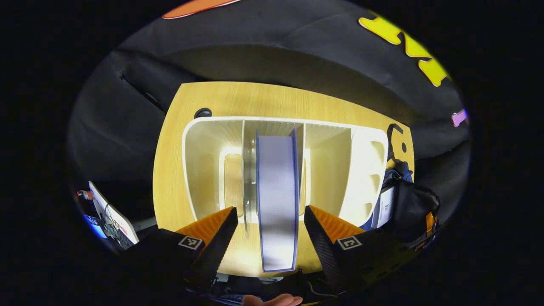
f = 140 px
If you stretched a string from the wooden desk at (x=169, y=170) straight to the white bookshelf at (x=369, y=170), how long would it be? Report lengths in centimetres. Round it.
Just about 47 cm.
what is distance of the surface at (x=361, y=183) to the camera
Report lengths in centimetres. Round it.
Depth: 19 cm.
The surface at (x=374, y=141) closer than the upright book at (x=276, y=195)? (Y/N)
N
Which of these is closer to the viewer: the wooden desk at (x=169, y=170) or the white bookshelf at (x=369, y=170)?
The white bookshelf is closer to the camera.
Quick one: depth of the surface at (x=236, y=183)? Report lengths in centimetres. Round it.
It's about 32 cm away.
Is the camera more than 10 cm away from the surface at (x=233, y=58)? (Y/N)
Y
